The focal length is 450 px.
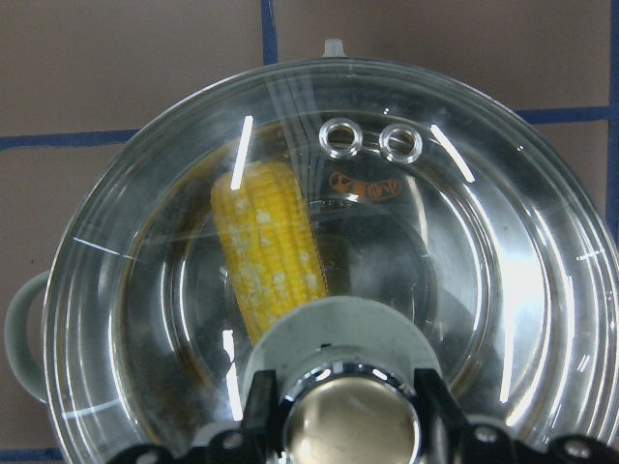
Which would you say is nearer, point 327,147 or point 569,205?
point 569,205

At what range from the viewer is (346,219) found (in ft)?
0.90

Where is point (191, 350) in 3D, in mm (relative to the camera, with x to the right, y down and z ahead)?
(-66, 65, 251)

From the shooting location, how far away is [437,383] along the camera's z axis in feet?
0.44

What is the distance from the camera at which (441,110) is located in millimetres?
200

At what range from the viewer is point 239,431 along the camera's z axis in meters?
0.11

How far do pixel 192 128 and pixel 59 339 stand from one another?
0.11 meters

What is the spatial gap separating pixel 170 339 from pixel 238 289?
46 millimetres

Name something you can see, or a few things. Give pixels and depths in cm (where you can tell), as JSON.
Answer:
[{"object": "lid", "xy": [502, 251]}, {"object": "corn", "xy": [270, 257], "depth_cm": 23.3}]

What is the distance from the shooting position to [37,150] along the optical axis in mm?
319

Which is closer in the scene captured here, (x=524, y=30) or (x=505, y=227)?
(x=505, y=227)

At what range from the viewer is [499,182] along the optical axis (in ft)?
0.69

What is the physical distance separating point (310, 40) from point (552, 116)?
0.580 feet

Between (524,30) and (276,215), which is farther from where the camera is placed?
(524,30)

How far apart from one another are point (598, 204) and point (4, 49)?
0.43 m

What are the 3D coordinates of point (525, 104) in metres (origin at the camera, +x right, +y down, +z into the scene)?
(0.150, -0.090, 0.313)

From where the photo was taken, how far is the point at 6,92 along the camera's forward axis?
0.31 meters

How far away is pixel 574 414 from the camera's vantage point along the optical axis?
204mm
